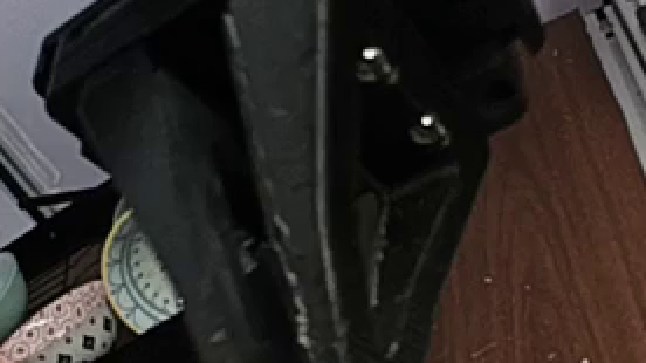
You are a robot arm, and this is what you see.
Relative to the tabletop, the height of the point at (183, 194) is 30.1 cm.
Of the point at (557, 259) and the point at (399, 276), the point at (399, 276) is higher.
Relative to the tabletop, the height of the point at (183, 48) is 31.4 cm.
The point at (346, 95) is 30.3 cm above the tabletop.
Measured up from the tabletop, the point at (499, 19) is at 28.3 cm.
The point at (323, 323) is 28.7 cm above the tabletop.
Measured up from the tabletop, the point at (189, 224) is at 29.8 cm.
